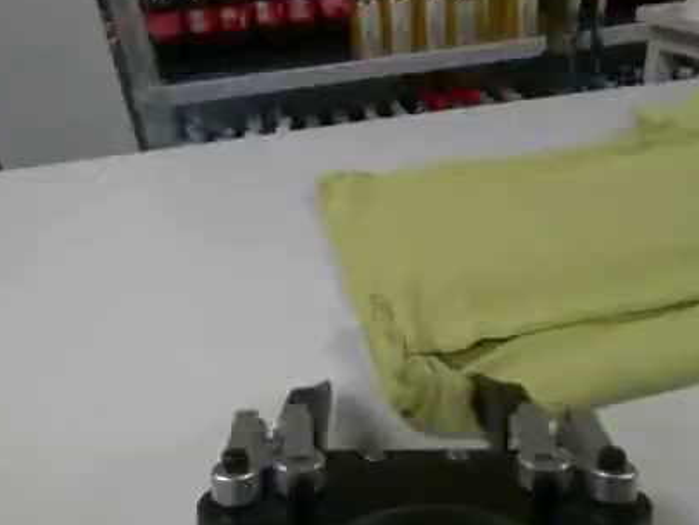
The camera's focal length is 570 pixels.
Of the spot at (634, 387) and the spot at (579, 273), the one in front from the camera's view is the spot at (634, 387).
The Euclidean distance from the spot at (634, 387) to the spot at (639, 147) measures 11 inches.
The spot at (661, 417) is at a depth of 9 inches.
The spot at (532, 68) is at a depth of 55 inches.
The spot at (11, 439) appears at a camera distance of 10 inches.
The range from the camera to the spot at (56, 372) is 11 inches.
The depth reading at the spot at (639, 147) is 17 inches.
